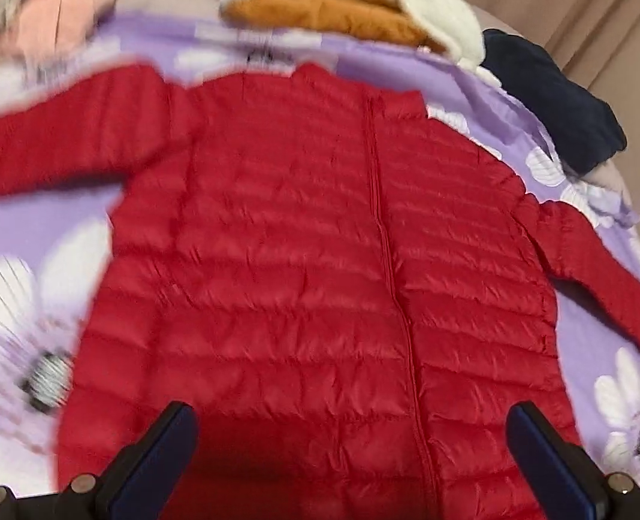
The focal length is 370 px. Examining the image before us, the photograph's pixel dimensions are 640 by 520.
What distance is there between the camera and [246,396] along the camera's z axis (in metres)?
0.181

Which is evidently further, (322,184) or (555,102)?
(555,102)

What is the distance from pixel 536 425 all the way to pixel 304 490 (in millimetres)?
119

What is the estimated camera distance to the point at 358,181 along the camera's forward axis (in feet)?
1.067

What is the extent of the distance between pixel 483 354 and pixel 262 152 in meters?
0.238

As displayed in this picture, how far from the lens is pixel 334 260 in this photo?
0.813 ft

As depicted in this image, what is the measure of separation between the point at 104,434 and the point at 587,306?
47.2cm

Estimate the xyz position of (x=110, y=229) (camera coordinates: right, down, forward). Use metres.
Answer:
(-0.147, -0.025, 0.231)

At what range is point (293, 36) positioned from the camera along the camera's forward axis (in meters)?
0.468

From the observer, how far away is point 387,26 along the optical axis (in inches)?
18.42

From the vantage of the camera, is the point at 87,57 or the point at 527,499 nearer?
the point at 527,499

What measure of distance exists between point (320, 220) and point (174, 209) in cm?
10.7

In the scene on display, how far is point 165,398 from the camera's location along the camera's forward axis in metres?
0.171

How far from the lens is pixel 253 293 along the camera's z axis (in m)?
0.221

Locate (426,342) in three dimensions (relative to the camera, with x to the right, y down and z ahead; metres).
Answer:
(0.067, 0.052, 0.223)

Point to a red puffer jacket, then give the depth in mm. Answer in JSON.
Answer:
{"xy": [320, 292], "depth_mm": 229}

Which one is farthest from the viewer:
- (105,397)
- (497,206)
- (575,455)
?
(497,206)

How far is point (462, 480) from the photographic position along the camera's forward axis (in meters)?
0.164
